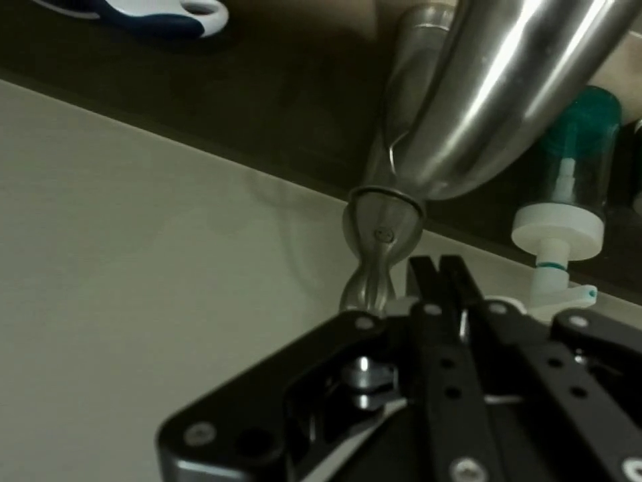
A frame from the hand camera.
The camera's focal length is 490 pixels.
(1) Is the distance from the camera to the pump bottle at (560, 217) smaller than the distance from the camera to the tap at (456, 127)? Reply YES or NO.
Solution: NO
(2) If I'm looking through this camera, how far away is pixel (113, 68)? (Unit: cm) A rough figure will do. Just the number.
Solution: 40
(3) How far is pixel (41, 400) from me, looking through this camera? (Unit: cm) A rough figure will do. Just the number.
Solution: 37
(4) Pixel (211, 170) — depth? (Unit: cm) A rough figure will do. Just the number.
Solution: 41
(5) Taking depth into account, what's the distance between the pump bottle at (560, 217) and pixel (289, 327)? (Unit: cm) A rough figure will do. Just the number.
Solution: 21
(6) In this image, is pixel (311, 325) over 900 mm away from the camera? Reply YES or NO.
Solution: NO
